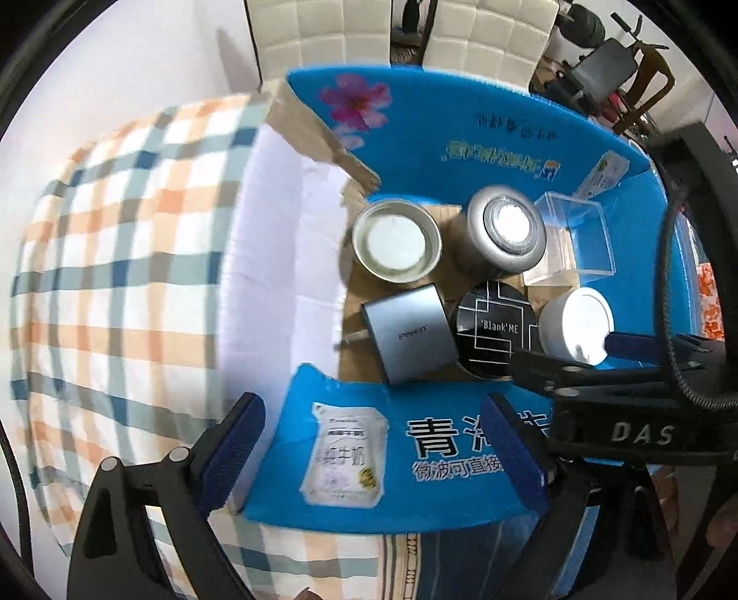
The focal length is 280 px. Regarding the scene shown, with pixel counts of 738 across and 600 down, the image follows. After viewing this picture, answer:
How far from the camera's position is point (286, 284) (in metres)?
0.166

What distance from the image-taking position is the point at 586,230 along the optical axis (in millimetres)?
206

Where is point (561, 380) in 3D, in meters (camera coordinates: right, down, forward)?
(0.077, 0.028, 0.093)

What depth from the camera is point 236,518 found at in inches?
7.01

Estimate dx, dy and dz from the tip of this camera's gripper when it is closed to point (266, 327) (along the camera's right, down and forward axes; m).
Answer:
(-0.056, -0.026, 0.014)

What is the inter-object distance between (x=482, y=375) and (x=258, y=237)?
16.9cm

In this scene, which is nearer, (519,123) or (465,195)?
(519,123)

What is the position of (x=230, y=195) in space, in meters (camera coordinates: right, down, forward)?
(-0.128, -0.106, 0.219)

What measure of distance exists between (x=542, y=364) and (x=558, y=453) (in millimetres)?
51

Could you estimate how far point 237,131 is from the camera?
23.3cm

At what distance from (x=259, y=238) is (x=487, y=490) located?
17.0 cm

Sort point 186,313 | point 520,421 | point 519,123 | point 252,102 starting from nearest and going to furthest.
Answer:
point 520,421
point 519,123
point 186,313
point 252,102

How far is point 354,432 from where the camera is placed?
0.149m

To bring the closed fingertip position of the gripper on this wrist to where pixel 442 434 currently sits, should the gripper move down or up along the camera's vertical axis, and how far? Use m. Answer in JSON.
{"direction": "down", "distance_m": 0.037}

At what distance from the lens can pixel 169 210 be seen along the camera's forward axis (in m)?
0.215

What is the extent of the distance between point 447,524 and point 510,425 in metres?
0.055

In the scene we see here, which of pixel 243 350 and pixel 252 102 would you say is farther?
pixel 252 102

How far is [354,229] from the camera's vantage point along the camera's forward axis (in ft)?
0.621

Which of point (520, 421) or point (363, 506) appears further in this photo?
point (363, 506)

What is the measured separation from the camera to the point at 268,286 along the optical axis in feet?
0.476

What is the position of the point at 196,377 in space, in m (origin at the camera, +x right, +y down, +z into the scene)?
(-0.144, 0.054, 0.195)

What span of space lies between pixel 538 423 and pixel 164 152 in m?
0.450

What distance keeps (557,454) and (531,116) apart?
0.205 metres

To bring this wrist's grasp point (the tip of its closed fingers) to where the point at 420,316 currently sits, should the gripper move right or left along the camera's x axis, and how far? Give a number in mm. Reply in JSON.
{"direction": "right", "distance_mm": 32}

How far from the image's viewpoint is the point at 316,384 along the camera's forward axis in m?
0.179

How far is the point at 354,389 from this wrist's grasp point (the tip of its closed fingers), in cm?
6.0

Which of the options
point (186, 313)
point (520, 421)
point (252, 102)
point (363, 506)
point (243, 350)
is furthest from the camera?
point (252, 102)
